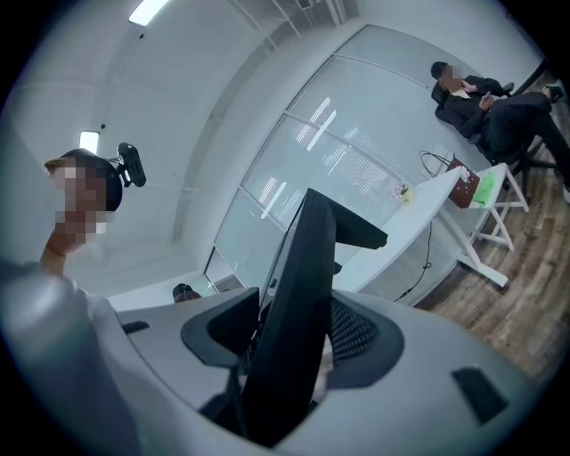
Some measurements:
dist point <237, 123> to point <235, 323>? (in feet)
7 feet.
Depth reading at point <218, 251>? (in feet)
6 feet.
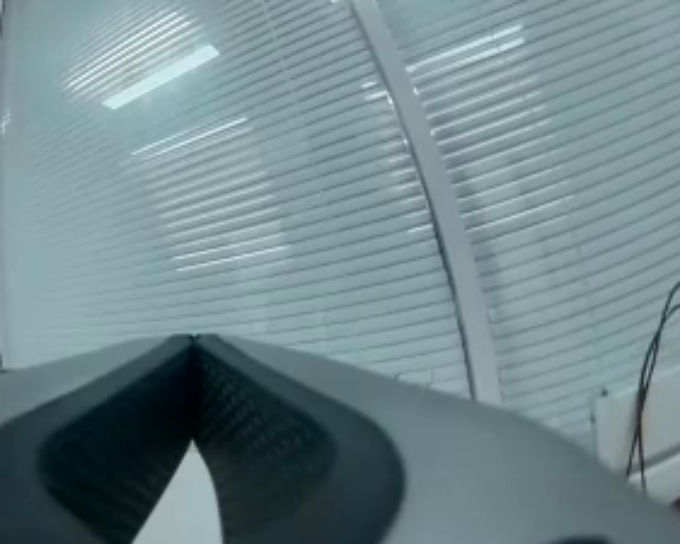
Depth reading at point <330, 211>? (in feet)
2 feet.
